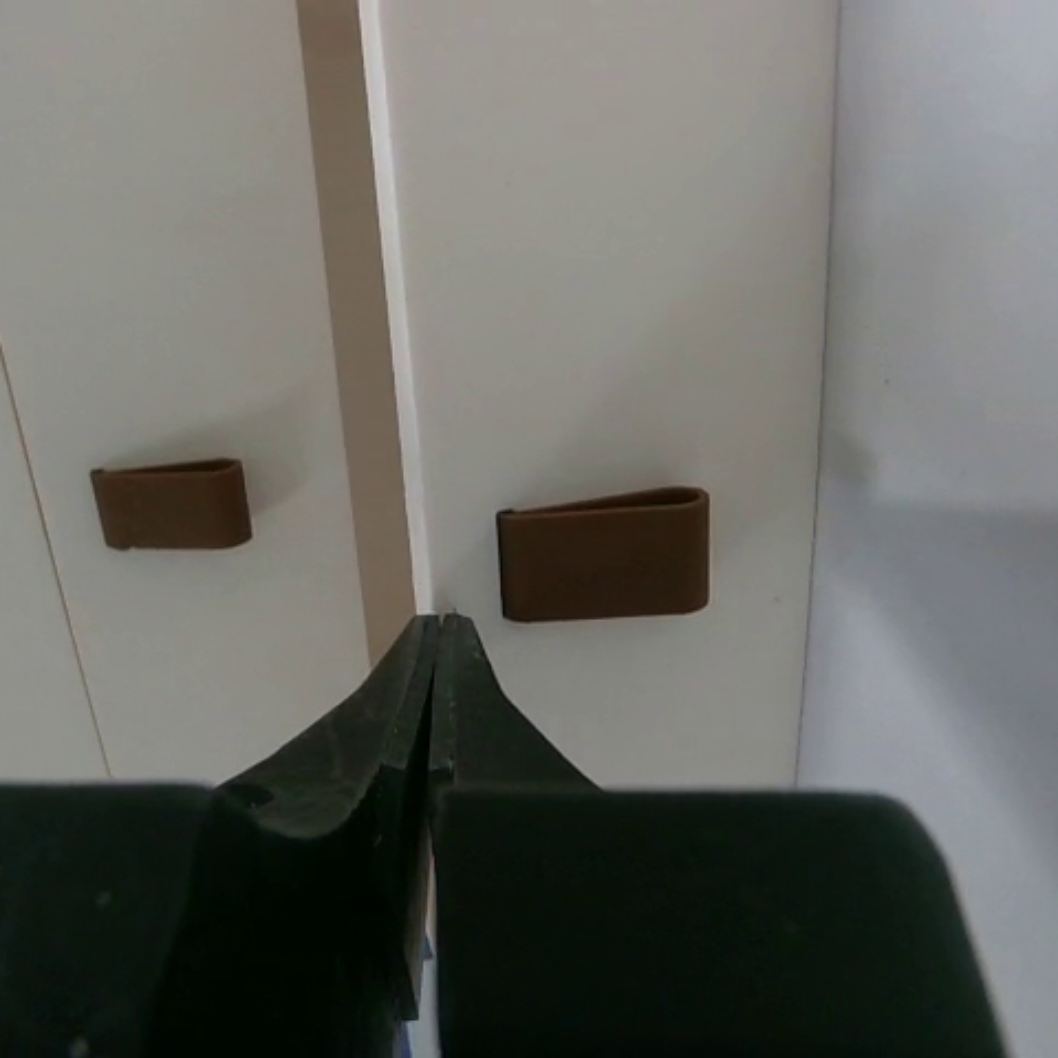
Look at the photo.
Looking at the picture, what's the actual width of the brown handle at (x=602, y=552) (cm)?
Best guess: 2.2 centimetres.
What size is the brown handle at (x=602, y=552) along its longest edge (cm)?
3.8 centimetres.
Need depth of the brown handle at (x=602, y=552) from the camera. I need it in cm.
The brown handle at (x=602, y=552) sits about 15.5 centimetres away.
